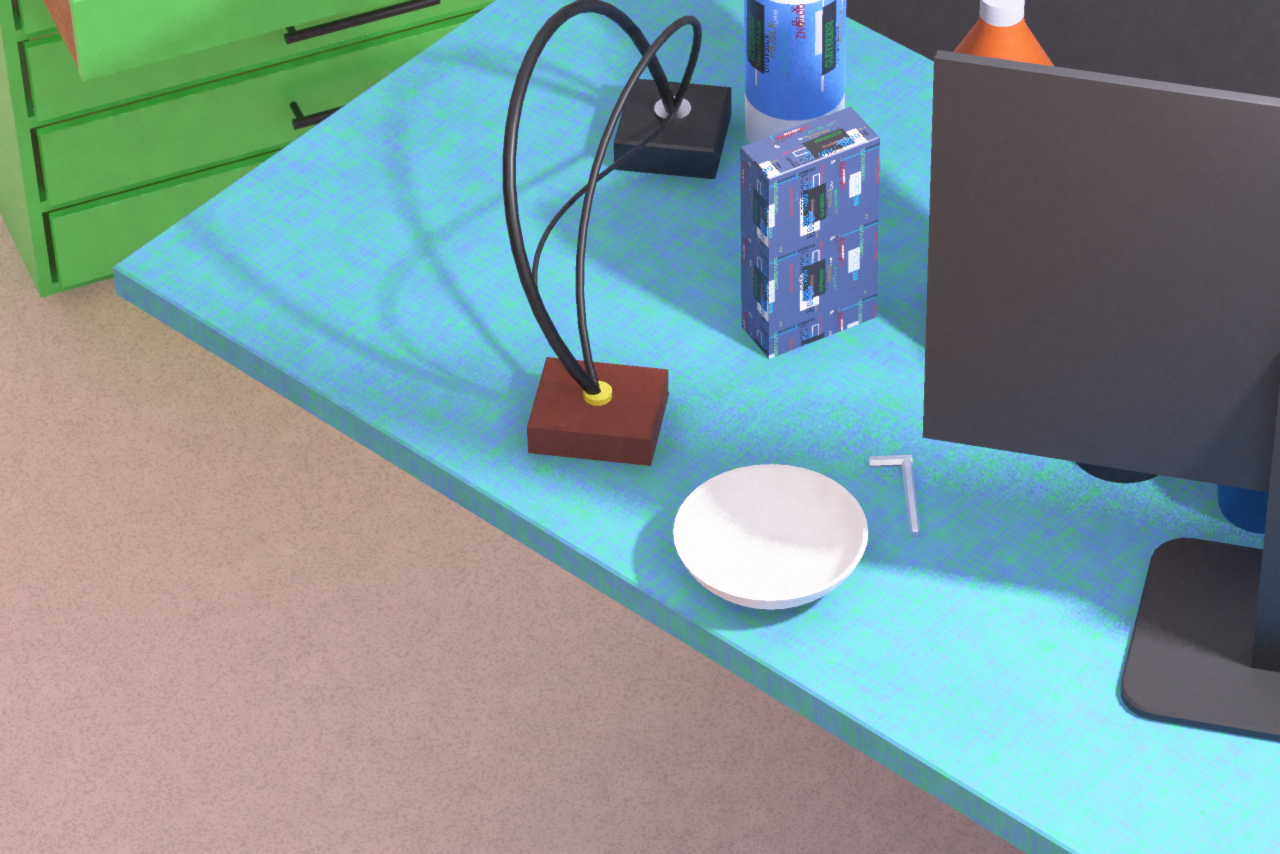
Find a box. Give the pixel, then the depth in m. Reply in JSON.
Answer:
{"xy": [809, 231], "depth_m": 3.231}

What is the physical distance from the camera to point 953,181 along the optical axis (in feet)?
9.382

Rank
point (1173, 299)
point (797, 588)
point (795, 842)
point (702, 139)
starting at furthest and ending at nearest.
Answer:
point (795, 842)
point (702, 139)
point (797, 588)
point (1173, 299)

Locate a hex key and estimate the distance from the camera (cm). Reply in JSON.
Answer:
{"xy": [908, 486], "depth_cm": 318.4}

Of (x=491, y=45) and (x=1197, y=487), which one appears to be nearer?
(x=1197, y=487)

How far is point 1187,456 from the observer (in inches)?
116.83

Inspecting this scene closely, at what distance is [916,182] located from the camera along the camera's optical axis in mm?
3435

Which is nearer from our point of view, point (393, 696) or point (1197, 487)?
point (1197, 487)

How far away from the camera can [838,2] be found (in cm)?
337.3

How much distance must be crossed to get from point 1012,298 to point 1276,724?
1.133ft

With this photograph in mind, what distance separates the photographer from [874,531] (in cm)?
316.2

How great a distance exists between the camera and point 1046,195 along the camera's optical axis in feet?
9.345

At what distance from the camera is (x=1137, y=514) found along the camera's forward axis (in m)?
3.169

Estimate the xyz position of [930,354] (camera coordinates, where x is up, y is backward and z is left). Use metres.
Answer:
(0.047, -2.963, -0.189)

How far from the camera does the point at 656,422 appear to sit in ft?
10.549

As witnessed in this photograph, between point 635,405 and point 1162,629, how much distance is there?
0.412 m

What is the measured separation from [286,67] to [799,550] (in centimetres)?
151.9

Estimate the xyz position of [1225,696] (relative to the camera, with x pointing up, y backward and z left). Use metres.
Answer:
(-0.179, -3.027, -0.388)

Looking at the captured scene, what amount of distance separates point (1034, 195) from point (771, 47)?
0.572m
